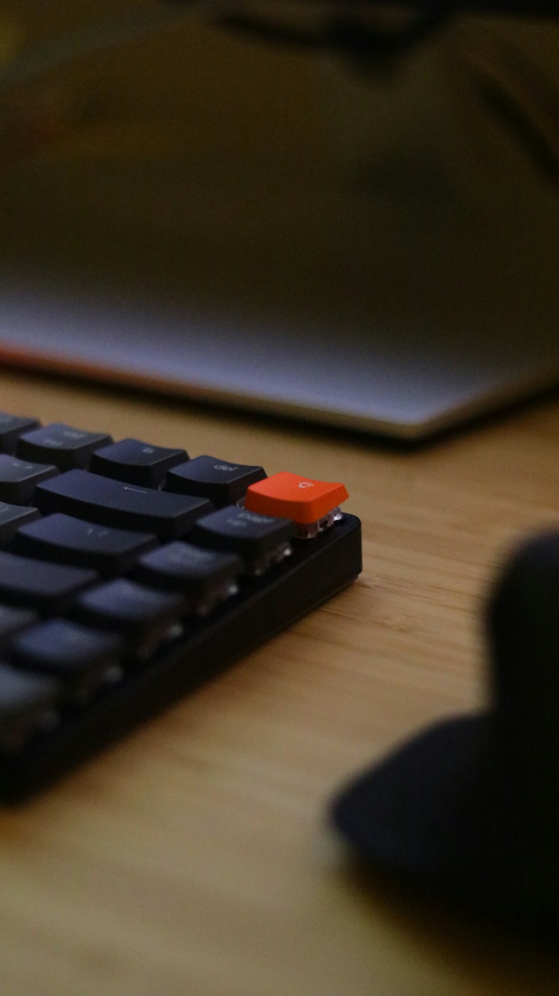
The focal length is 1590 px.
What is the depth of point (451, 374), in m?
0.372
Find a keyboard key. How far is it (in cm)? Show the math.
Position in the image: (121, 504)
Endpoints: (37, 488), (206, 514)
Size in the image = sqrt((206 - 37)**2 + (514 - 488)**2) = 171 px
True size ~ 3.1 cm
Depth = focal length * true size / size in the image = 1590 * 3.1 / 171 = 28.8 cm
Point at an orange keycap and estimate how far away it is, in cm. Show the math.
Position in the image: (294, 497)
Endpoints: (246, 496), (347, 497)
Size in the image = sqrt((347 - 246)**2 + (497 - 496)**2) = 101 px
True size ~ 1.9 cm
Depth = focal length * true size / size in the image = 1590 * 1.9 / 101 = 29.9 cm
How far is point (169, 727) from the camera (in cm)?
25.7
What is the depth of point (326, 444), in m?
0.364
